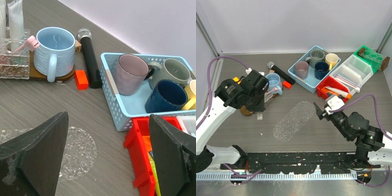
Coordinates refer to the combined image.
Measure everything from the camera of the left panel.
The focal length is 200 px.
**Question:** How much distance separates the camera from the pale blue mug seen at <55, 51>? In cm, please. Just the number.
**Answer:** 45.0

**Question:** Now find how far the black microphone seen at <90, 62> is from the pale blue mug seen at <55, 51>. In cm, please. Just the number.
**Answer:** 14.7

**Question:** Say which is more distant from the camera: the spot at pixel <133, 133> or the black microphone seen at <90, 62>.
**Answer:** black microphone seen at <90, 62>

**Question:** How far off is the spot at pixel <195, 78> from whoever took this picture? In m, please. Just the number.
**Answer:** 0.579

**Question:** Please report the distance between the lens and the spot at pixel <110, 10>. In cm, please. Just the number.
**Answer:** 72.9

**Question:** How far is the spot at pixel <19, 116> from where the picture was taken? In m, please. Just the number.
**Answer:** 0.453

